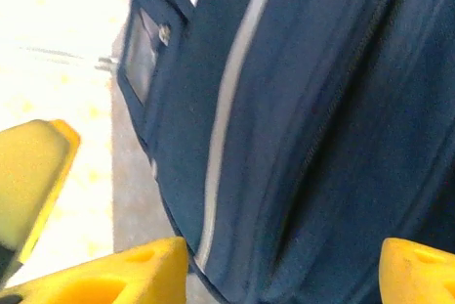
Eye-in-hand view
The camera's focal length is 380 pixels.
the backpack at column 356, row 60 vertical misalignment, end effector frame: 2.4 cm up
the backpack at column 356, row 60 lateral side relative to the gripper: right
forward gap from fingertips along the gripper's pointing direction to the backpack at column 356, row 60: 8.0 cm
